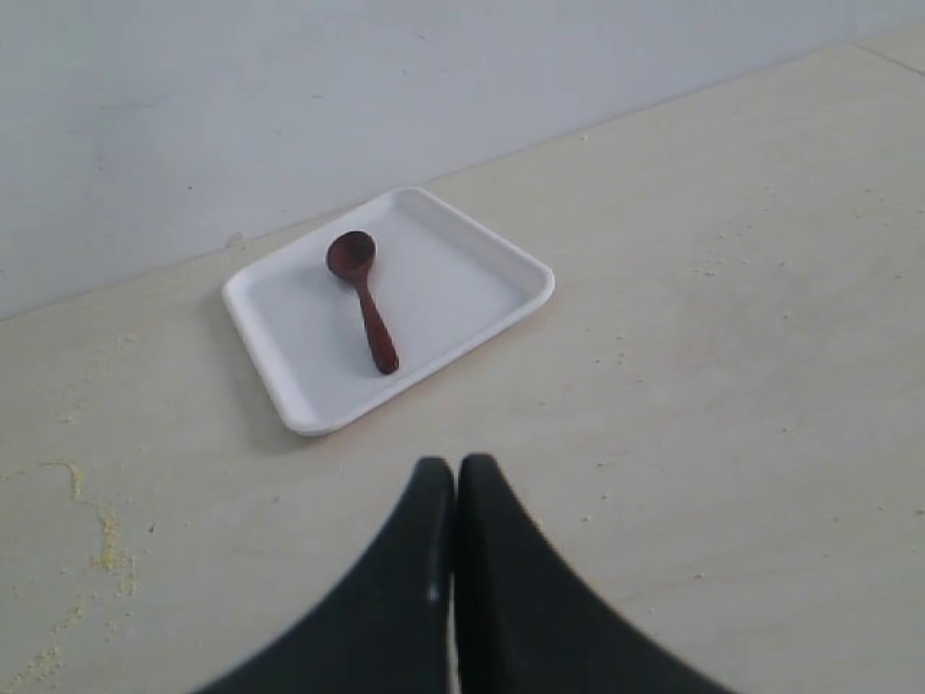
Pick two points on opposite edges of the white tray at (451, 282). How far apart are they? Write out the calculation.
Physical size ≈ 19.9 cm
Edges: (257, 367), (497, 236)
Apparent size = √((497 − 257)² + (367 − 236)²) = 273 px
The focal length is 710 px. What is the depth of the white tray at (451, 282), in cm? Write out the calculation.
Depth = focal length × physical size / apparent size = 710 × 19.9 / 273 = 51.8 cm
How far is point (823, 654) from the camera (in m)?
0.252
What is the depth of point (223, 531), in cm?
39.1
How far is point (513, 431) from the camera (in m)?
0.383
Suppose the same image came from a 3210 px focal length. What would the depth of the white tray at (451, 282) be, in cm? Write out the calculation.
Depth = focal length × physical size / apparent size = 3210 × 19.9 / 273 = 234.0 cm
